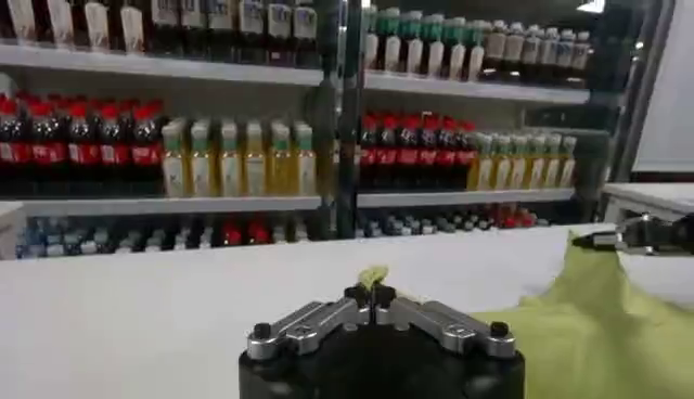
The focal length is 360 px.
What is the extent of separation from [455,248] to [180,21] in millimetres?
881

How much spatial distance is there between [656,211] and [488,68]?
67.4 centimetres

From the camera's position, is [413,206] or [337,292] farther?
[413,206]

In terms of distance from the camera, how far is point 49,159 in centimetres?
86.8

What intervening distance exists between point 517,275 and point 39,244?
121.2 centimetres

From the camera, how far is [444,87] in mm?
1105

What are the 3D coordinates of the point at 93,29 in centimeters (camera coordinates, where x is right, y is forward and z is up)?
(-61.7, 86.2, 42.3)

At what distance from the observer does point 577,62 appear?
125.6cm

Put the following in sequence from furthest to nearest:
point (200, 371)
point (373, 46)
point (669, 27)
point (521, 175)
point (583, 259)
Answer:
1. point (669, 27)
2. point (521, 175)
3. point (373, 46)
4. point (583, 259)
5. point (200, 371)

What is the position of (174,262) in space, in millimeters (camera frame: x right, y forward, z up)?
(-232, 475, -79)

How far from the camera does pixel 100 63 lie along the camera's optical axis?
2.804 ft

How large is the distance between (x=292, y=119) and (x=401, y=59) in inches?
17.23

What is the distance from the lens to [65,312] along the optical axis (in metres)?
0.357

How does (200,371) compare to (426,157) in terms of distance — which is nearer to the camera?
(200,371)

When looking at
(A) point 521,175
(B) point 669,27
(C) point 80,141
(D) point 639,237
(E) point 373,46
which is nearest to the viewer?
(D) point 639,237

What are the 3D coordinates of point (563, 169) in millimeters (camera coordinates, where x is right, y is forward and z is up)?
(805, 1330, 128)

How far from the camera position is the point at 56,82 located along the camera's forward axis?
3.564 feet

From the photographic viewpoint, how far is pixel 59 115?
2.873ft

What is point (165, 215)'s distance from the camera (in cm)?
117.0

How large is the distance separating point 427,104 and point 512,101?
435mm

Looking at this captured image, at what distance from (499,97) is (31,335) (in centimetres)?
124.4

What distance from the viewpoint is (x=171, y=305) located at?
383 millimetres
